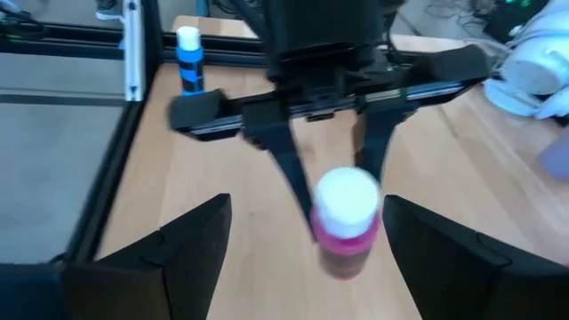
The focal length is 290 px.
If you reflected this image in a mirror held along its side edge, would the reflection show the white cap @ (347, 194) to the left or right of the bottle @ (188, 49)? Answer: Left
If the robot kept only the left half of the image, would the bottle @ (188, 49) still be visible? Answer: Yes
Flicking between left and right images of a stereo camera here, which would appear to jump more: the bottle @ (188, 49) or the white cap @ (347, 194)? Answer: The white cap
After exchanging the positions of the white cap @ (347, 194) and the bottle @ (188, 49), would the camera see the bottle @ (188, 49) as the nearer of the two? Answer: Yes
